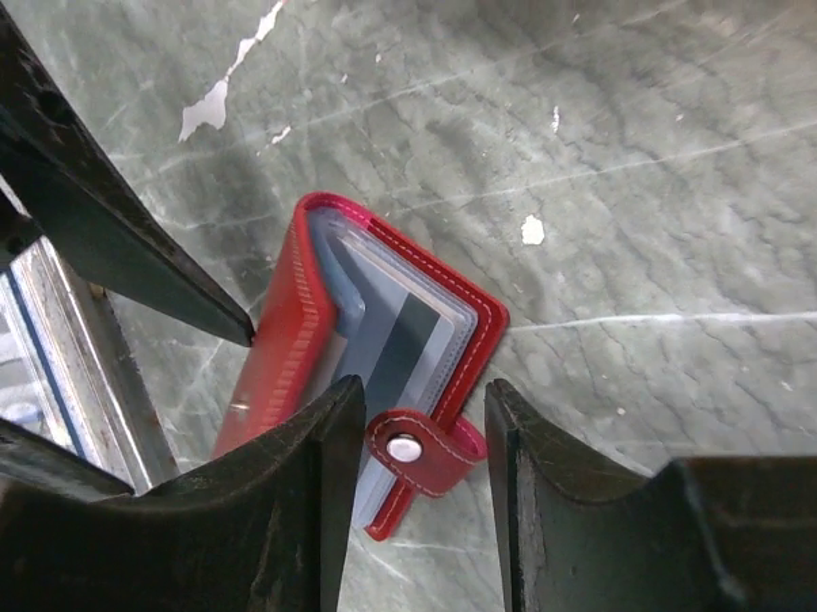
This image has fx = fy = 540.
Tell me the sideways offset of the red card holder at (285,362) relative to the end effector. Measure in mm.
39 mm left
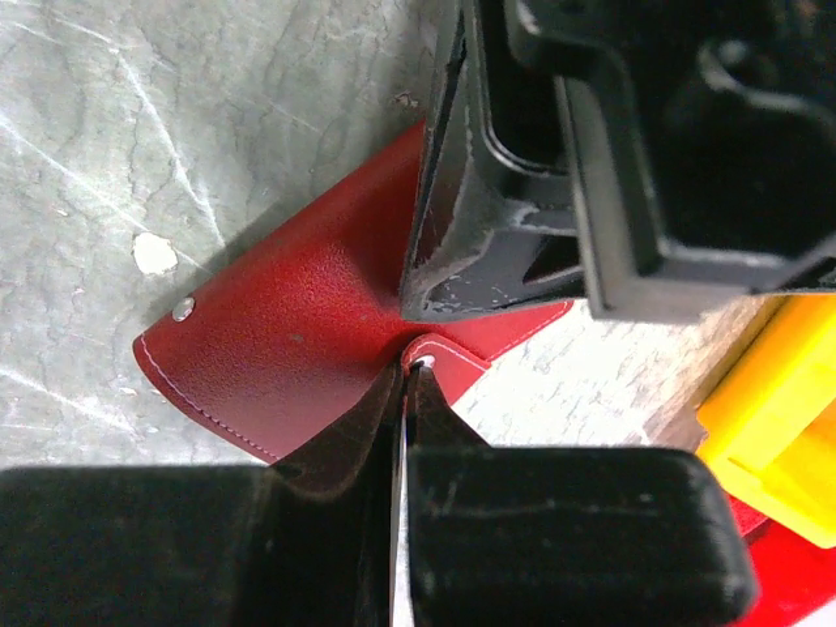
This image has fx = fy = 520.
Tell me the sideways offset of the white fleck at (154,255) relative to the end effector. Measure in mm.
61 mm left
